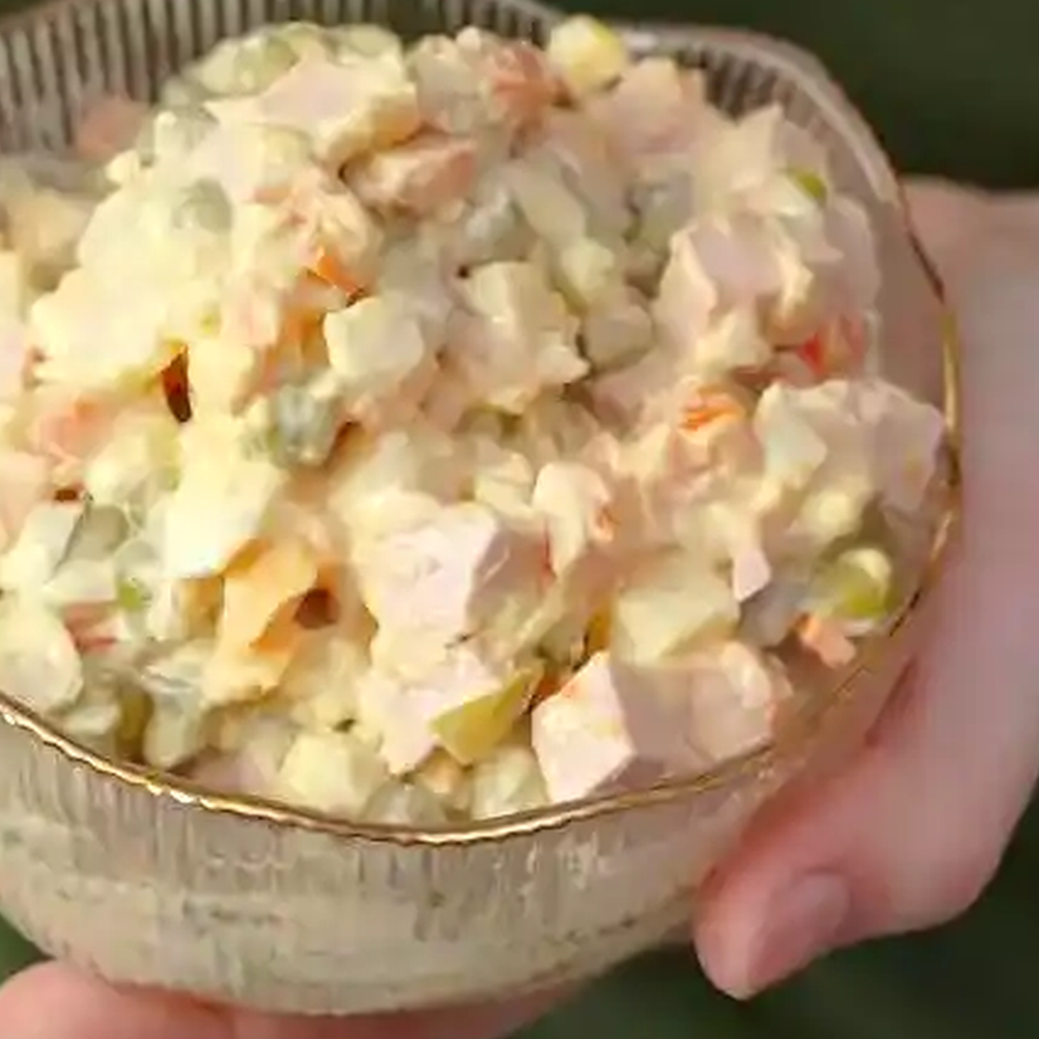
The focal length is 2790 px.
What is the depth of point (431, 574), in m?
0.433
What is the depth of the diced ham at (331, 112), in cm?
48.1
